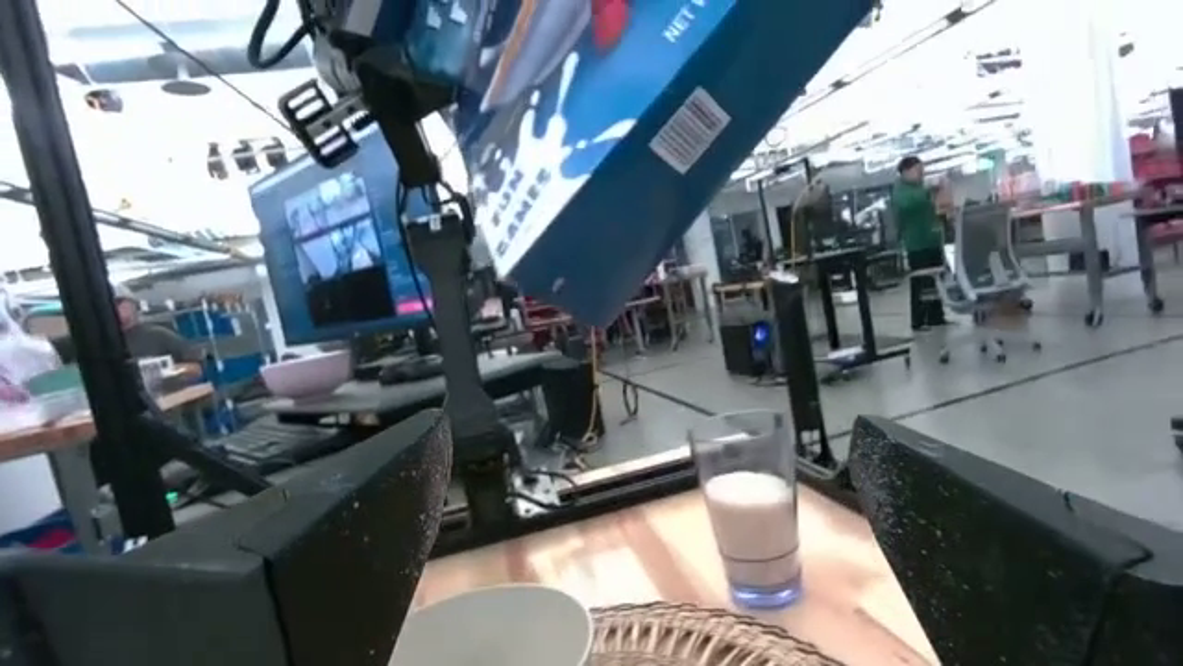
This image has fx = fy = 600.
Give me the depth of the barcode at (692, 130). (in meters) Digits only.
0.232
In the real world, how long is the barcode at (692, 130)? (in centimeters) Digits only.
2.8
